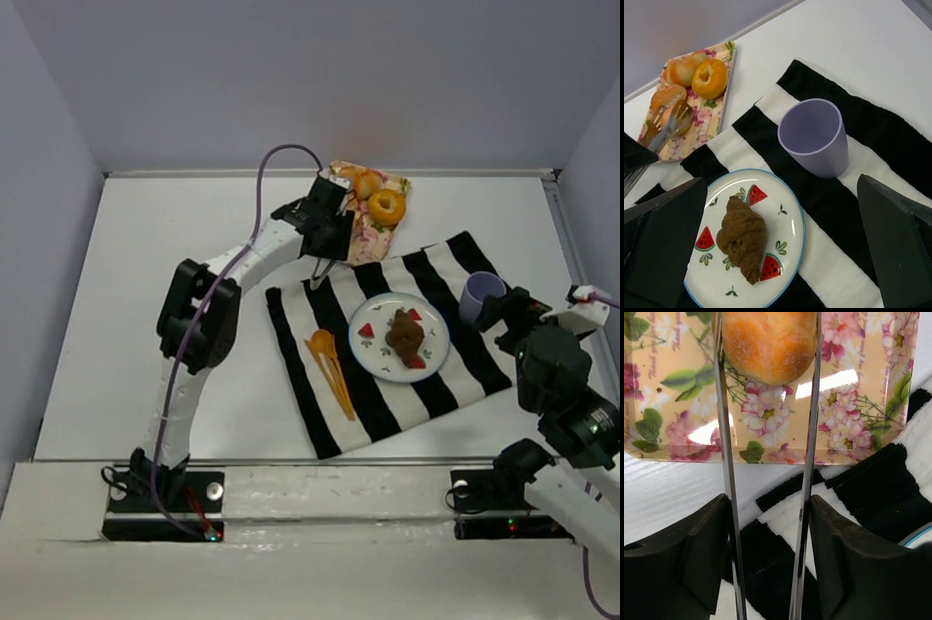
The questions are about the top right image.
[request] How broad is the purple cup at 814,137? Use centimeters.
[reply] 8 cm
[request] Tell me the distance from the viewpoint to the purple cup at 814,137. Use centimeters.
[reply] 37 cm
